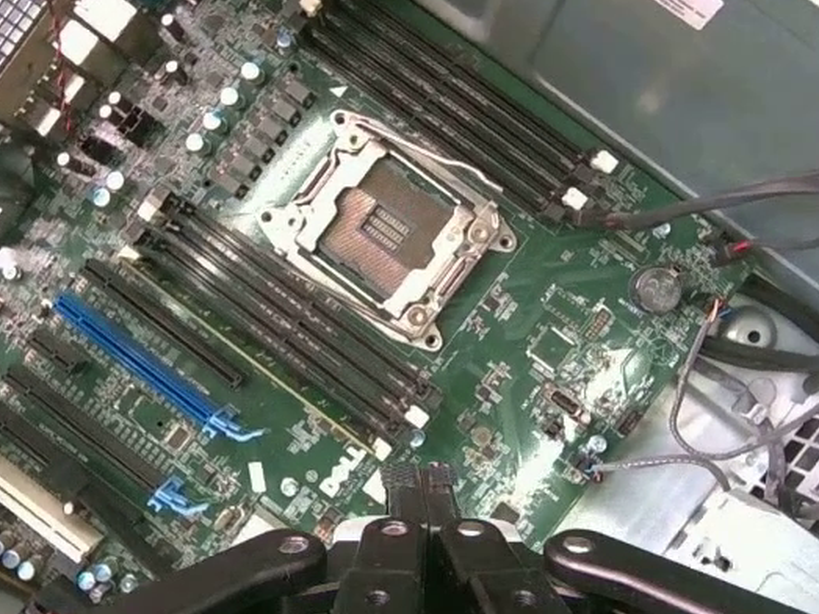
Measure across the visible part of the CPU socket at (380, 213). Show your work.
Real size ≈ 8.3 cm
Edge pixels: (317, 167), (464, 276)
Apparent size = sqrt((464 - 317)^2 + (276 - 167)^2) = 183 px
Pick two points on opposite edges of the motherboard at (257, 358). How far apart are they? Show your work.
Real size ≈ 30.4 cm
Edge pixels: (90, 597), (475, 49)
Apparent size = sqrt((475 - 90)^2 + (597 - 49)^2) = 670 px
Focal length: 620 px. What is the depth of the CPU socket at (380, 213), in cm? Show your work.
Depth = focal length * real size / apparent size = 620 * 8.3 / 183 = 28.1 cm
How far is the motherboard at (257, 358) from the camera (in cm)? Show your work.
Depth = focal length * real size / apparent size = 620 * 30.4 / 670 = 28.1 cm
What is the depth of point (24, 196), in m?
0.28
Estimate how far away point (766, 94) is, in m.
0.18
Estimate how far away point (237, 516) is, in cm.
28.3
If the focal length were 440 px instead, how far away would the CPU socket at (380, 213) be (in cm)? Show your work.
Depth = focal length * real size / apparent size = 440 * 8.3 / 183 = 20.0 cm
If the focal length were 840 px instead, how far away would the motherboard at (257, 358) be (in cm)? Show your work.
Depth = focal length * real size / apparent size = 840 * 30.4 / 670 = 38.1 cm
